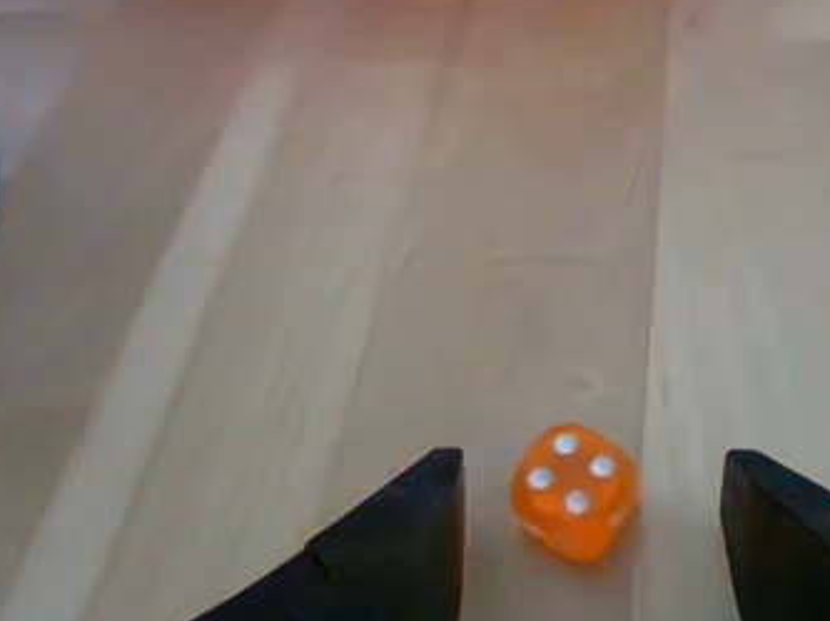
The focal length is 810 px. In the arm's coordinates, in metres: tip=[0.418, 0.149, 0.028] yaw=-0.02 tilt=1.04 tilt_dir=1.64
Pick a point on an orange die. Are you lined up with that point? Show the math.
Orange die: at (574, 500)
Going straight down, the gripper lands at: (590, 509)
Error right in the picture ≈ -0.002 m
Error up in the picture ≈ 0.002 m
Picture right, in the arm's axes = (cos(yaw), sin(yaw)) = (cos(-0.02), sin(-0.02)) = (1.000, -0.020)
Picture up, in the arm's axes = (-sin(yaw), cos(yaw)) = (0.020, 1.000)
Move = error right * picture right + error up * picture up = -0.002 * (1.000, -0.020) + 0.002 * (0.020, 1.000) = (-0.002, 0.002) m
Target = tip + move = (0.418, 0.149) + (-0.002, 0.002) = (0.416, 0.151) m
Distance to move = sqrt((-0.002)^2 + 0.002^2) = 0.003 m
Lined up (within 0.02 m)? 0.003 < 0.02, so yes
